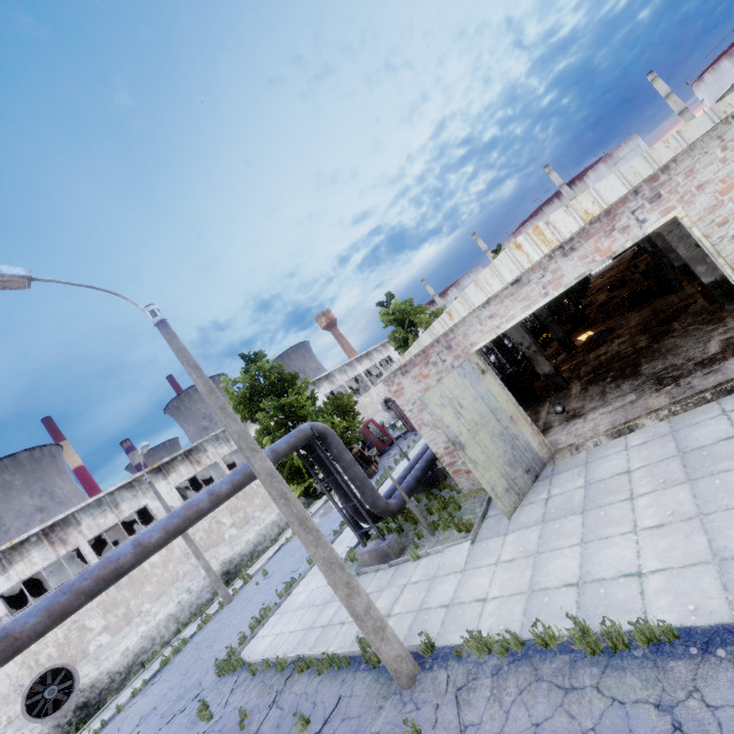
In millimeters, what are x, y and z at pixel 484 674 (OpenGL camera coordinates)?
(1928, -5051, -6020)

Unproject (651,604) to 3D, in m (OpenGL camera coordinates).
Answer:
(4.06, -3.39, -5.23)

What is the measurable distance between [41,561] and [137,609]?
593 centimetres

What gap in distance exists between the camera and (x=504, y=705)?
5.35 metres

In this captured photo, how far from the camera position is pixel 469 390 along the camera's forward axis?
10.5 meters

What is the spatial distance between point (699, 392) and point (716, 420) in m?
1.37

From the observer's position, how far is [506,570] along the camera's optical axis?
7.95 metres

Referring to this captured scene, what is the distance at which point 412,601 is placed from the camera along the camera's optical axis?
30.4 feet

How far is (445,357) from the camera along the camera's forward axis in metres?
11.8

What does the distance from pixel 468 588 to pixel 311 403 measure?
28.9 feet

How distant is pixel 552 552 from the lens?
24.7 feet

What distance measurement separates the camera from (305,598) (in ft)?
46.7

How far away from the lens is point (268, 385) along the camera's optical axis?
14.6 meters

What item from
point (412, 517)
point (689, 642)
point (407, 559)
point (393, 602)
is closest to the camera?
point (689, 642)

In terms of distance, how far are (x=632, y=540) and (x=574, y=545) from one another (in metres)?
1.12

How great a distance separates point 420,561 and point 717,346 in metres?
10.4

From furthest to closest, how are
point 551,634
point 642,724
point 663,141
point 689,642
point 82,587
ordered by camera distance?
point 663,141, point 82,587, point 551,634, point 689,642, point 642,724

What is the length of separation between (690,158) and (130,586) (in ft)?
103

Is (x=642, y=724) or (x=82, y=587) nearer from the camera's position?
(x=642, y=724)

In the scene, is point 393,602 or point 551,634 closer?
point 551,634

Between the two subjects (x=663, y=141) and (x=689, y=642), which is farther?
(x=663, y=141)

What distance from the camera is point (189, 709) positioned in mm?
12234

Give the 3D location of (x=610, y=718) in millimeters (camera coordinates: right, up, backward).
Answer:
(2900, -4183, -4367)
